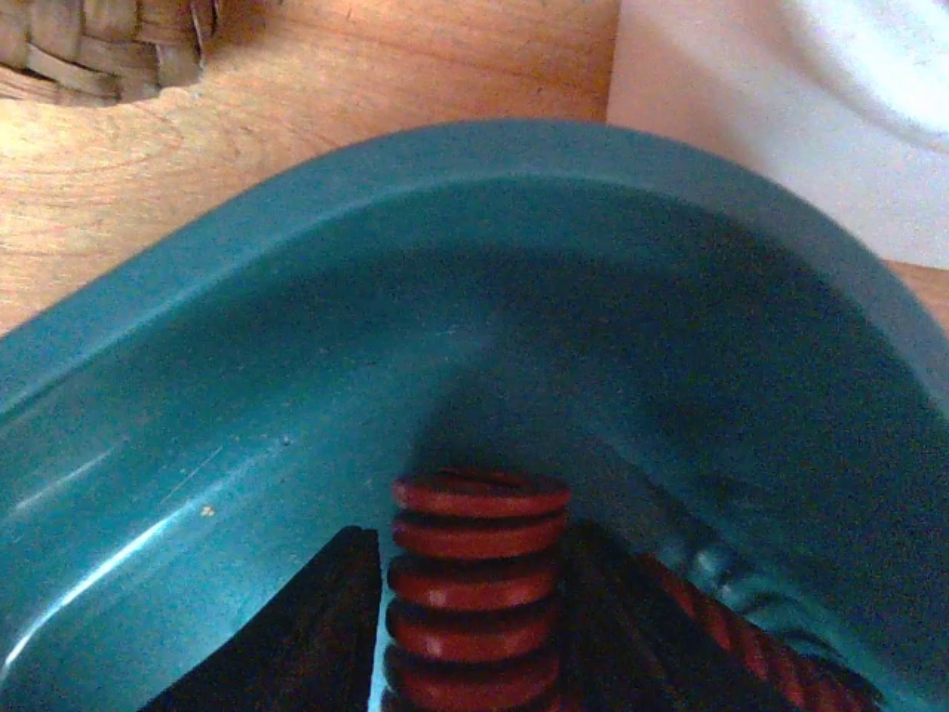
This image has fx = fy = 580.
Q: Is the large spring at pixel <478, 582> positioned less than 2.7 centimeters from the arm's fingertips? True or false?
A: true
